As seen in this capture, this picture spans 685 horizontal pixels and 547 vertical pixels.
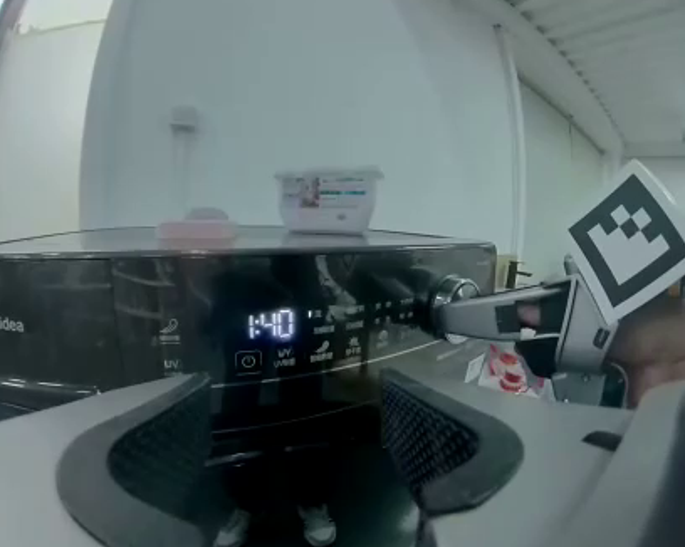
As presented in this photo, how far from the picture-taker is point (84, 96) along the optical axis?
0.49 metres

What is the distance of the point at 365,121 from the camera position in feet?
3.26

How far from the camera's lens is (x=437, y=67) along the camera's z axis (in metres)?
1.12

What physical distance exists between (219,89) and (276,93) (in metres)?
0.22

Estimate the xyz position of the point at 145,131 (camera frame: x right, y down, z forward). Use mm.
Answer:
(-681, -494, 640)

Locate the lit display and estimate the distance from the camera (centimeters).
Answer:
[271,324], 16.6 centimeters

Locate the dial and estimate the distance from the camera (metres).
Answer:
(455, 291), 0.233 metres

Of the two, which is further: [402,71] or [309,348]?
[402,71]

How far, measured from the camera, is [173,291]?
0.442ft

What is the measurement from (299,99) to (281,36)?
306mm

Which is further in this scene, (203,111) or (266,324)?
(203,111)

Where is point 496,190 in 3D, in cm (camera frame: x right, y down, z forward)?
(99.0, -50.3, 147.3)

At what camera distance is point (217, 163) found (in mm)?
781

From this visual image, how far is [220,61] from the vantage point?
68.9 centimetres

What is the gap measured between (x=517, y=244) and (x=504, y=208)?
0.917 ft

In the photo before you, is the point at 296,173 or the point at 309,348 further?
the point at 296,173

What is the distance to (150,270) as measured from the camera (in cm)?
12.7

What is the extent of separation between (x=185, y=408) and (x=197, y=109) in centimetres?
100.9

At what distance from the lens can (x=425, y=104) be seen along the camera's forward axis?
1.12m
